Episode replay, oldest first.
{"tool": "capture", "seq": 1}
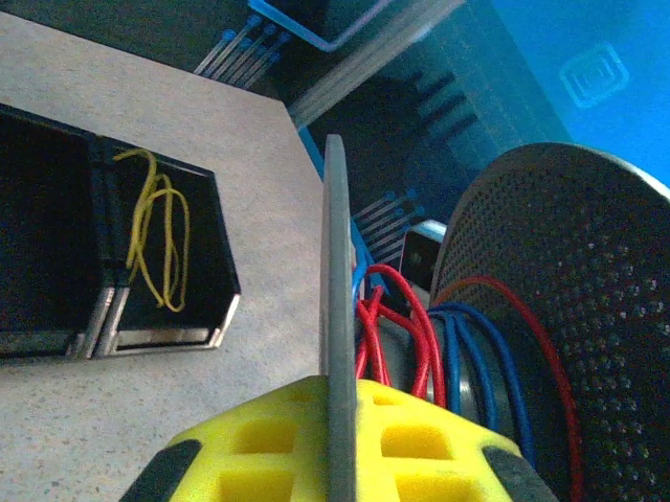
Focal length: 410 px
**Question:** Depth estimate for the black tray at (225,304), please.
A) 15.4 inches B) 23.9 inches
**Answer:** A) 15.4 inches

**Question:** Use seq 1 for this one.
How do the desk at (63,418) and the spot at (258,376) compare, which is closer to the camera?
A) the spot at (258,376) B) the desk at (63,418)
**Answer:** B) the desk at (63,418)

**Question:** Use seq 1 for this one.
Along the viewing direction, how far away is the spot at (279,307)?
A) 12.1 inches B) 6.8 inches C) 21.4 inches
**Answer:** C) 21.4 inches

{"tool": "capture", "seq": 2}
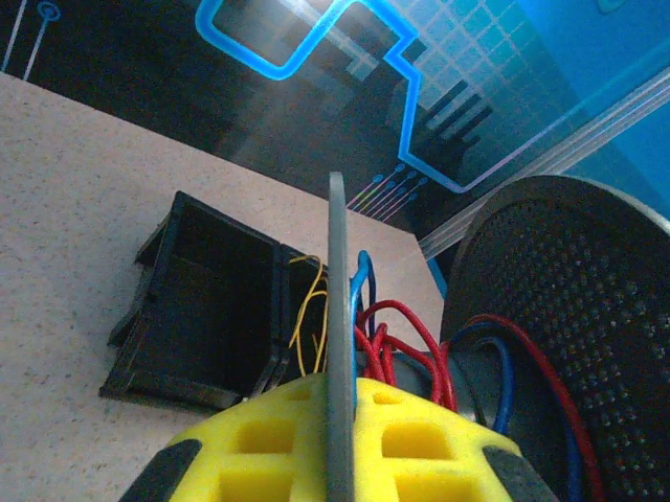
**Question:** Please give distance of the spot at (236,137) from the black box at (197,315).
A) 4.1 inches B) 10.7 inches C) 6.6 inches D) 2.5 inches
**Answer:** B) 10.7 inches

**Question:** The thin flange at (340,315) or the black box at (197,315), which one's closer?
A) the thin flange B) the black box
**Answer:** A) the thin flange

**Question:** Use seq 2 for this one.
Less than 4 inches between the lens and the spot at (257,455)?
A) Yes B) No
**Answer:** A) Yes

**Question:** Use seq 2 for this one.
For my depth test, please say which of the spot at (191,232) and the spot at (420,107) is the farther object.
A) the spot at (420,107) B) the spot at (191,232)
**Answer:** A) the spot at (420,107)

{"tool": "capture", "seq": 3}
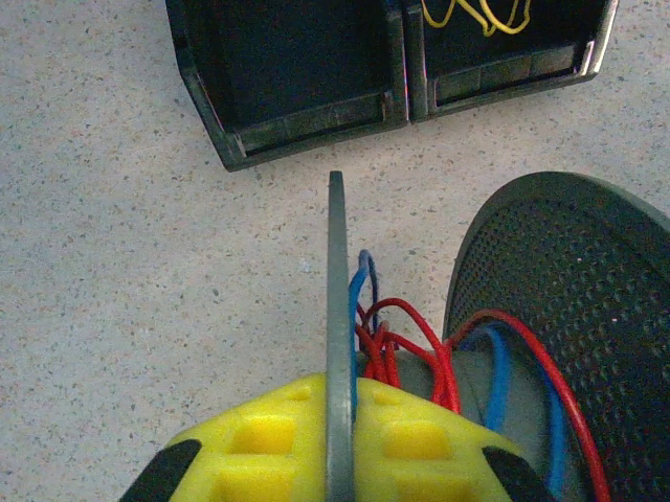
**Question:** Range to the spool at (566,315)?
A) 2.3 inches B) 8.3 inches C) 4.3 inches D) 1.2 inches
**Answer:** C) 4.3 inches

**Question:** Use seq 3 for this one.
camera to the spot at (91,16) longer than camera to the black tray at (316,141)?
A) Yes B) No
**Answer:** A) Yes

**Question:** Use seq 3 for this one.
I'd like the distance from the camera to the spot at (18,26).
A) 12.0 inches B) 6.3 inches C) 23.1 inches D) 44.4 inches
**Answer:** A) 12.0 inches

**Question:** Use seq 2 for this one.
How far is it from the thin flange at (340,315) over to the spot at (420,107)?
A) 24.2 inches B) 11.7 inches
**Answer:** A) 24.2 inches

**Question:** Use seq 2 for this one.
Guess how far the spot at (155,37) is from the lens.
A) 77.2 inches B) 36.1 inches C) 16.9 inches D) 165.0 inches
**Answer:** C) 16.9 inches

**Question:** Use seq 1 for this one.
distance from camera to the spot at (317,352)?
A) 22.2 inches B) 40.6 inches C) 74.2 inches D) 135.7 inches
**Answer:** A) 22.2 inches

